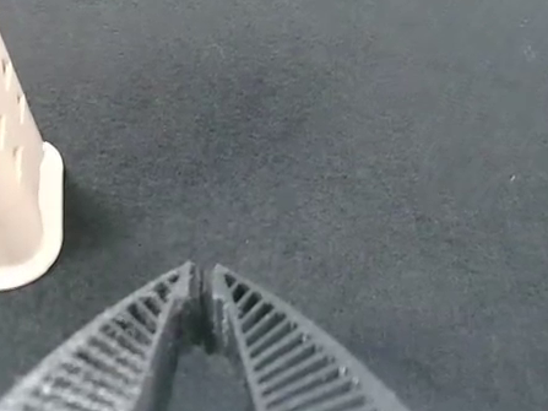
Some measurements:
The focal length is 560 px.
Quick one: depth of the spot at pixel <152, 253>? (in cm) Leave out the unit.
21.1
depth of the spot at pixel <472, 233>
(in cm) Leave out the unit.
22.3
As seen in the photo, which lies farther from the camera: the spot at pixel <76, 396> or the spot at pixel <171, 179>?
spot at pixel <171, 179>
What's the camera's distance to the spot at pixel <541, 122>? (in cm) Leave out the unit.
25.8
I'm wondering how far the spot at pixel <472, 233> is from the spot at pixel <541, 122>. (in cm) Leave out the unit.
7.4
